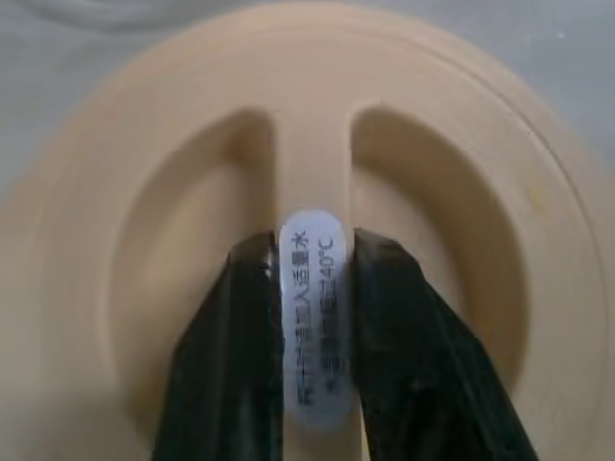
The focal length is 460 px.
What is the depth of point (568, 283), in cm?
9.5
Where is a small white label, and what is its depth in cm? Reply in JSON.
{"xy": [311, 325], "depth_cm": 8.1}
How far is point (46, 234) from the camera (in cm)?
9.5
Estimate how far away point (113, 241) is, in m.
0.10
